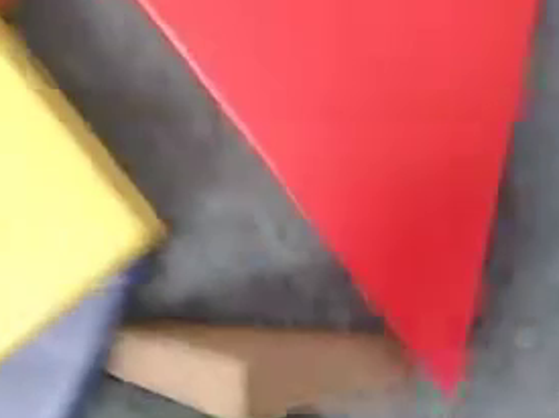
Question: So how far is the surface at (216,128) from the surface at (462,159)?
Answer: About 1.4 inches.

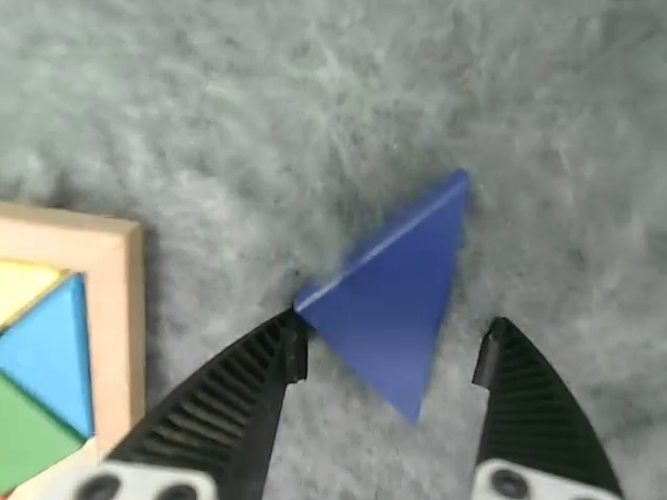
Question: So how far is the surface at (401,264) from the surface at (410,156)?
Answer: About 1.0 inches.

